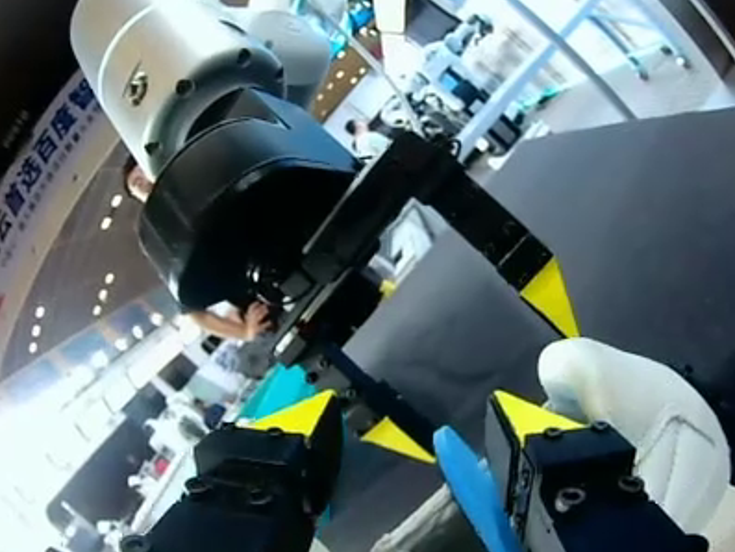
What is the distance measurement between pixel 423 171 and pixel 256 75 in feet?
0.35

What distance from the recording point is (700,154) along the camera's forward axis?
0.25 m

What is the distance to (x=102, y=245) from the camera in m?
5.61

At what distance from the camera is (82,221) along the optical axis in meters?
5.66

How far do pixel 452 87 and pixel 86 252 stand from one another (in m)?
6.32

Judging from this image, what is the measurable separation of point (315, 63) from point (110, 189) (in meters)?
7.33

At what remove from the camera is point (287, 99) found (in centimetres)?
28.3

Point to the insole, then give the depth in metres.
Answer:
(471, 501), 0.092 metres

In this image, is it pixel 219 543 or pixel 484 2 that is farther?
pixel 484 2

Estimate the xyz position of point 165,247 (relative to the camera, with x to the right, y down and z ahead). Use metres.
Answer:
(-0.062, -0.008, 0.109)

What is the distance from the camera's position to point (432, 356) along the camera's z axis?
52.1 centimetres

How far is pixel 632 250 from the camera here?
0.918 feet

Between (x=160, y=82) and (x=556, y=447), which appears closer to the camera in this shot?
(x=556, y=447)

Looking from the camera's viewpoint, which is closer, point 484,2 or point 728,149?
point 728,149

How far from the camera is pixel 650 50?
2.08 meters

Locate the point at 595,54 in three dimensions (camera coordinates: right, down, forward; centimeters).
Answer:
(201.3, -199.0, 267.8)

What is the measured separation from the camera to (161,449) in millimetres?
4725

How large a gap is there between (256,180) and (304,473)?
0.263 ft
